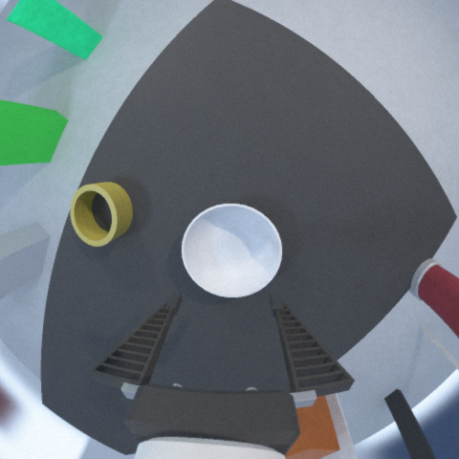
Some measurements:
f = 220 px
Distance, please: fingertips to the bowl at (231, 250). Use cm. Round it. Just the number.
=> 14
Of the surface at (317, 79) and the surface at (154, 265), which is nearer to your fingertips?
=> surface at (154, 265)
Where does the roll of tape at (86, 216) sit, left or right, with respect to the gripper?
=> left
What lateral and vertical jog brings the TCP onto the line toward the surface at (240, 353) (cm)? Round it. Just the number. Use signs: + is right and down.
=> +2, +23
